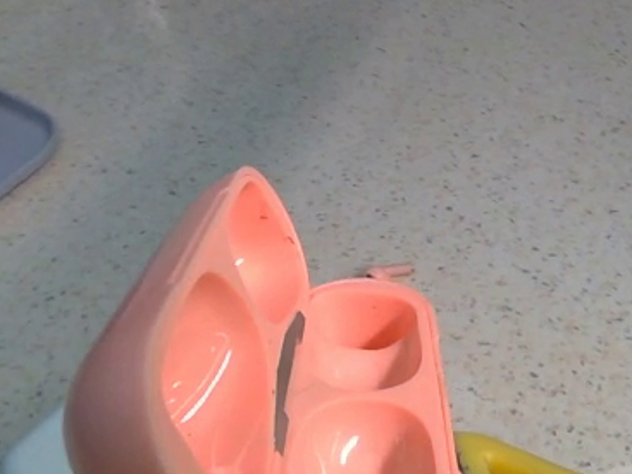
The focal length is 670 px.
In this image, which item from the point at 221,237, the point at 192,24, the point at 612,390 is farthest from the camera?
the point at 192,24

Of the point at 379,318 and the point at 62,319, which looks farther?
the point at 62,319

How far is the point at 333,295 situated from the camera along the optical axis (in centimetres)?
10.0

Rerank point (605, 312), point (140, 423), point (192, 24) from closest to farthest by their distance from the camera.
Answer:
1. point (140, 423)
2. point (605, 312)
3. point (192, 24)

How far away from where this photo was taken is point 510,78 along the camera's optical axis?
485 mm

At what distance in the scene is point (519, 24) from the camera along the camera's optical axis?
1.728 feet

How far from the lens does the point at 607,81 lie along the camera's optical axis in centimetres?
47.6

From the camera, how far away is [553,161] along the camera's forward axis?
42.9 cm

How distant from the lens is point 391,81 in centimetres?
48.9

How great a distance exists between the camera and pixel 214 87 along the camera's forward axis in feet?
1.62

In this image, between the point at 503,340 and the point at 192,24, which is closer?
the point at 503,340

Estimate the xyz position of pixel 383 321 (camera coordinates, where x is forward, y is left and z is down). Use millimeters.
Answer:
(100, -10, 13)

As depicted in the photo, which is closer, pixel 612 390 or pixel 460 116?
pixel 612 390

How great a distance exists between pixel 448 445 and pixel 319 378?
0.065ft

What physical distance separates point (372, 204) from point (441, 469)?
1.149ft

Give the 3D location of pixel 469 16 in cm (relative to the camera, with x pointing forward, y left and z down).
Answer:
(53.7, -12.5, -17.9)

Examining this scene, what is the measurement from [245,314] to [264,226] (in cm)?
2.1

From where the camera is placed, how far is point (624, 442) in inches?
12.25

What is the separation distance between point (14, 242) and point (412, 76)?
0.29 meters

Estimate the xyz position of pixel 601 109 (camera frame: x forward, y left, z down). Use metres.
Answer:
(0.458, -0.200, -0.089)

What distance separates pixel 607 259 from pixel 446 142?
0.13m

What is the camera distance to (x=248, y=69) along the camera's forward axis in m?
0.51

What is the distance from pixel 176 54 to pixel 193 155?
0.384 feet
